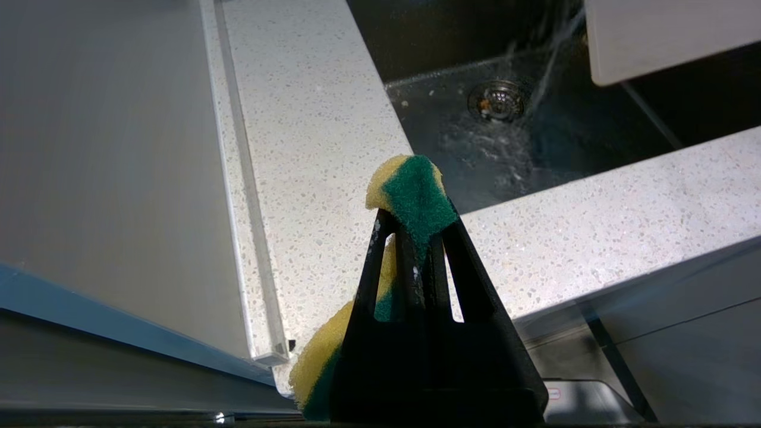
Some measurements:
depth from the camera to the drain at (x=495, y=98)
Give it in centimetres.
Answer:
Roughly 69.2 centimetres.
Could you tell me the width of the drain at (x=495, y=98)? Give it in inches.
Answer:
Roughly 3.8 inches.
